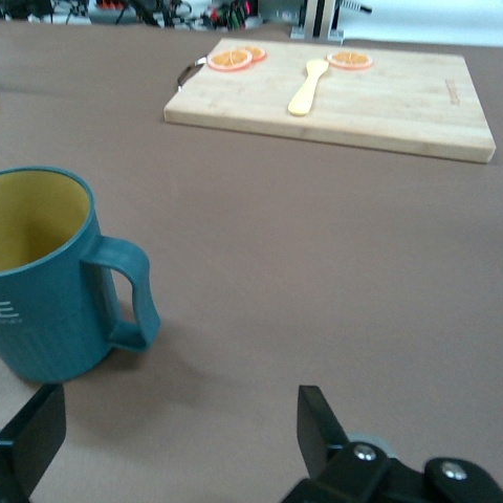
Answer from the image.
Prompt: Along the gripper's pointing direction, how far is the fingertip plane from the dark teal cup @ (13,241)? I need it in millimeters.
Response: 82

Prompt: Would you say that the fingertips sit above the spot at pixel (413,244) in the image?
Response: no

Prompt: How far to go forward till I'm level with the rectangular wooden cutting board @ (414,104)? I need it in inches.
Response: 11.4

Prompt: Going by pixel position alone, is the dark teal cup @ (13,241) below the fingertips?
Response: no

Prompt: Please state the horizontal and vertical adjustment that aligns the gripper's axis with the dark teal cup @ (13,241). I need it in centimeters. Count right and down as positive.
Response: -10.5, -6.4

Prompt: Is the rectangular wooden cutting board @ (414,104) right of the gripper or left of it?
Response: right

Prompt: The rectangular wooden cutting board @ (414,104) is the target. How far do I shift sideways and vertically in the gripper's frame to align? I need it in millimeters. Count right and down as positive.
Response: 235, -202

